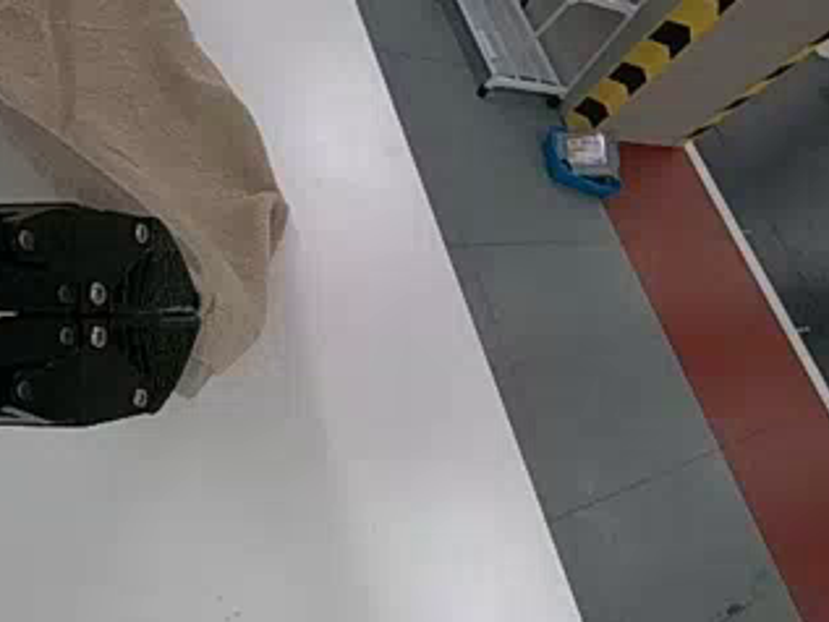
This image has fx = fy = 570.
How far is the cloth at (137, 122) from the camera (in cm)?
45.7
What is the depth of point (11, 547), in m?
0.319
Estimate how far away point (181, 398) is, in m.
0.395
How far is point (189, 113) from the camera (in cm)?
45.7
